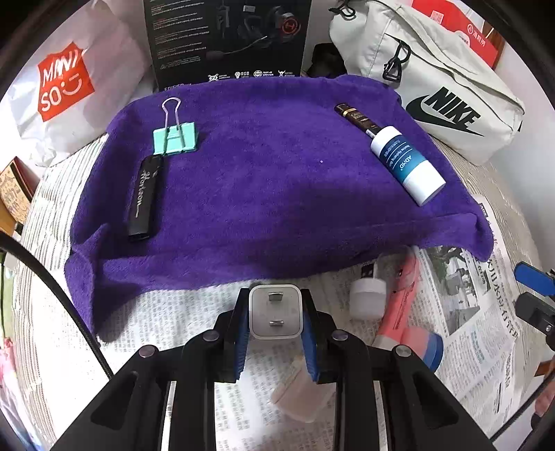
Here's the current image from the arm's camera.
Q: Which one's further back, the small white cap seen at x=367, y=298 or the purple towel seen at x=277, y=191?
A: The purple towel.
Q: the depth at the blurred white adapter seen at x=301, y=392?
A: 10.3 centimeters.
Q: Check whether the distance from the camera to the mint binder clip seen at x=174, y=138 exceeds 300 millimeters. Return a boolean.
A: False
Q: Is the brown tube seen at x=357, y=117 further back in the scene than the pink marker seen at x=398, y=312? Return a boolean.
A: True
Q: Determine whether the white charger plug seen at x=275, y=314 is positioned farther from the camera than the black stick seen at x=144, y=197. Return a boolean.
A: False
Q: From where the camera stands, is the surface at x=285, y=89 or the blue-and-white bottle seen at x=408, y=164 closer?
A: The blue-and-white bottle seen at x=408, y=164.
